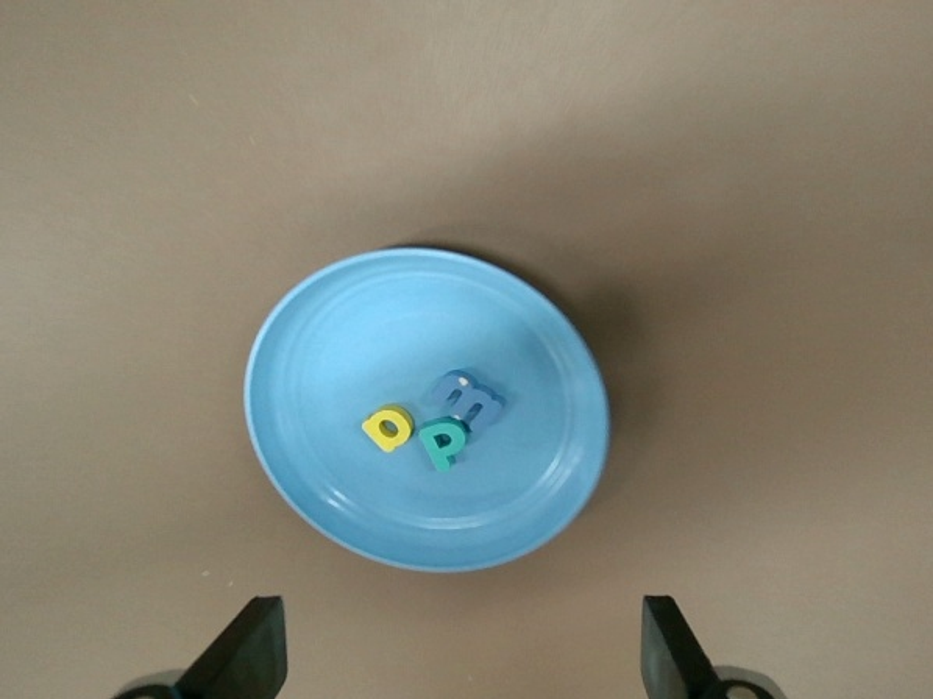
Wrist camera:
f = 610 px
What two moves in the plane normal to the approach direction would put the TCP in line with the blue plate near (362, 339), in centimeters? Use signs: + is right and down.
[-6.7, -7.0]
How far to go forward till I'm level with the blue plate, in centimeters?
17.1
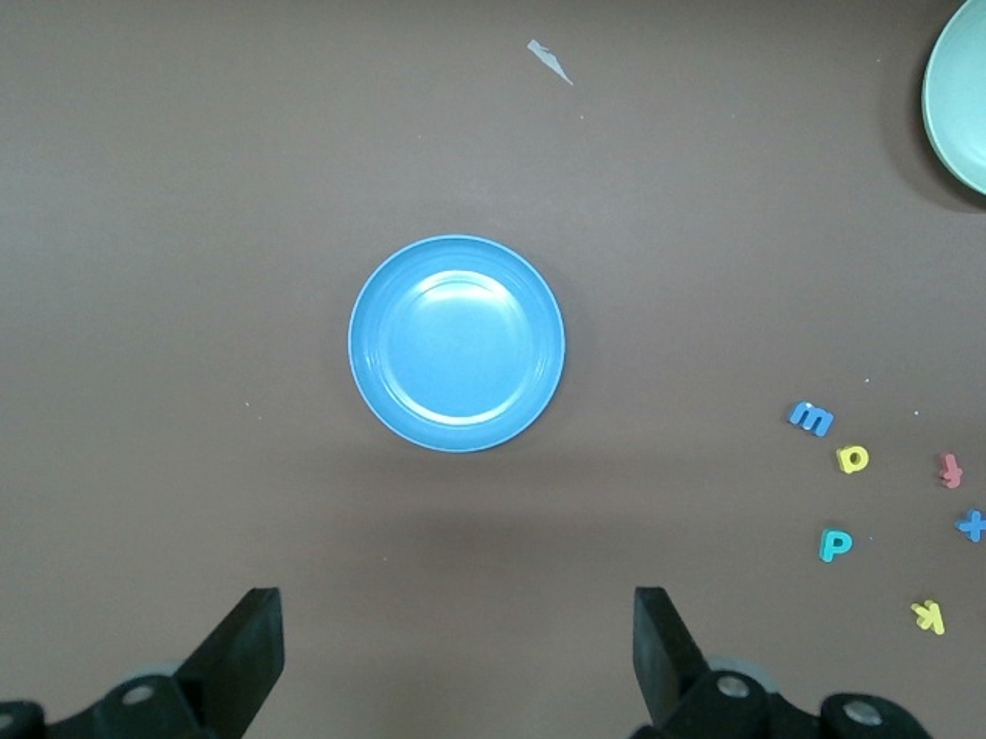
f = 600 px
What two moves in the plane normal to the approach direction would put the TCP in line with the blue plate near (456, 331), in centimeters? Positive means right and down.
[-2.9, -6.9]
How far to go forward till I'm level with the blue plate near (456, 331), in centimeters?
40.4
